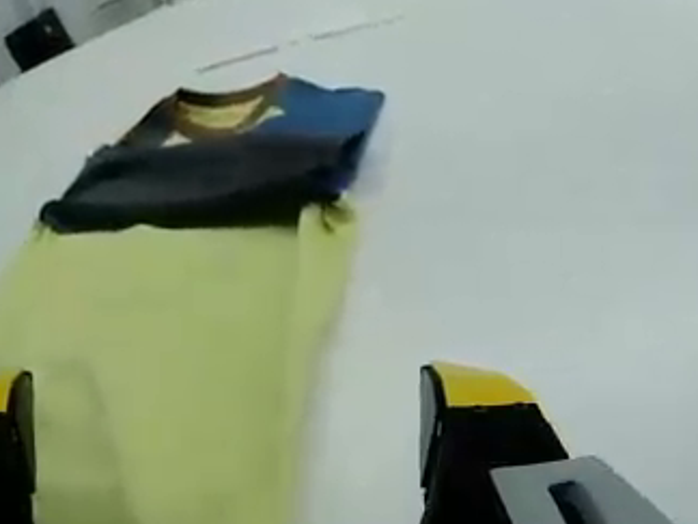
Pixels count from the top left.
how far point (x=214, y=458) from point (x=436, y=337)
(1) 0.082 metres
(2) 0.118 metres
2
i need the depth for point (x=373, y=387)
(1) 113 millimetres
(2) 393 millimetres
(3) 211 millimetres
3
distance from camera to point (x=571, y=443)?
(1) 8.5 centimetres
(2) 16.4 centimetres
2
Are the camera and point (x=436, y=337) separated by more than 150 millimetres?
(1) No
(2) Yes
2
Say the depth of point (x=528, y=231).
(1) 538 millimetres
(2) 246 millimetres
2
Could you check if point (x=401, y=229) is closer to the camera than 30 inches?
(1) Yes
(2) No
1
